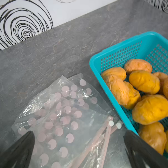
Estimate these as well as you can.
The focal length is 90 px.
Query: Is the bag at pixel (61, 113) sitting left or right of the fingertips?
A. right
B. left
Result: B
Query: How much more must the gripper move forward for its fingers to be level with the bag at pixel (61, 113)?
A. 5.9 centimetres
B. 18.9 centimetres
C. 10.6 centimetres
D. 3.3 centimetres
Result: B
